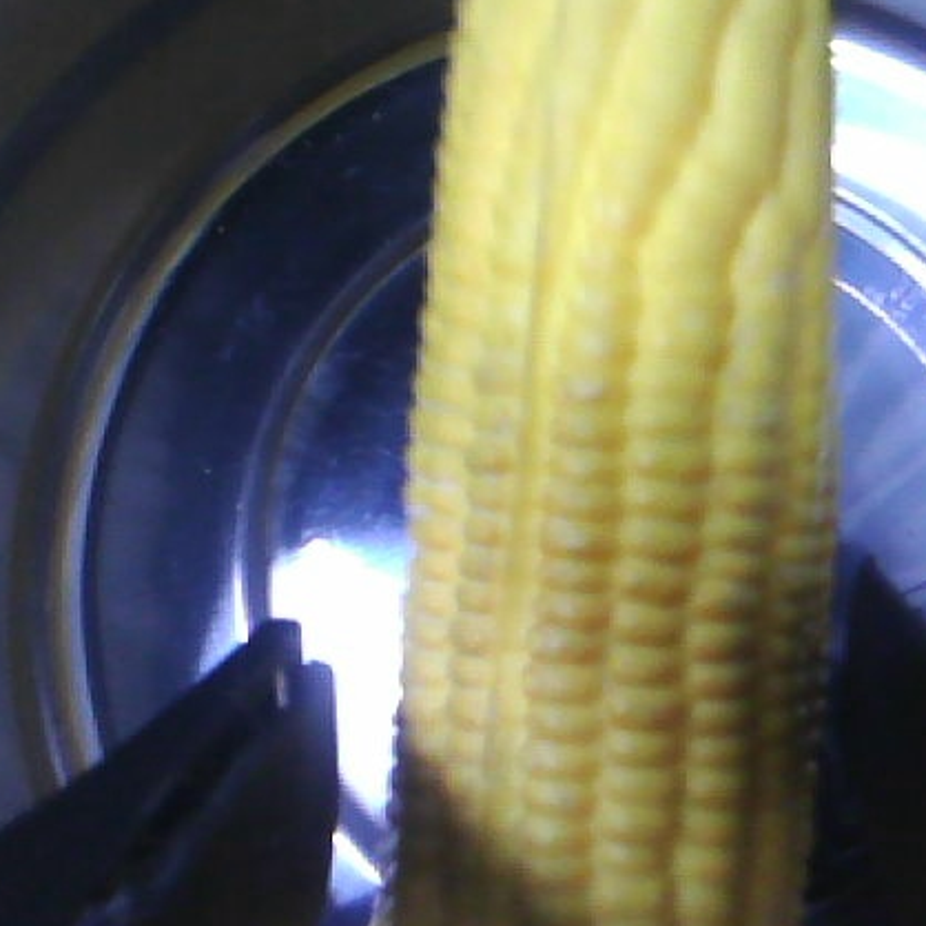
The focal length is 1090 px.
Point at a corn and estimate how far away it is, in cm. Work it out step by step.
Position in the image: (619, 495)
Endpoints: (418, 405), (827, 431)
Size in pixels = sqrt((827 - 418)**2 + (431 - 405)**2) = 410 px
Actual size ~ 4.0 cm
Depth = focal length * actual size / size in pixels = 1090 * 4.0 / 410 = 10.6 cm
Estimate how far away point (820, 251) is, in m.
0.103
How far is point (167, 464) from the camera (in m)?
0.166
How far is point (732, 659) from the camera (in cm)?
10.0
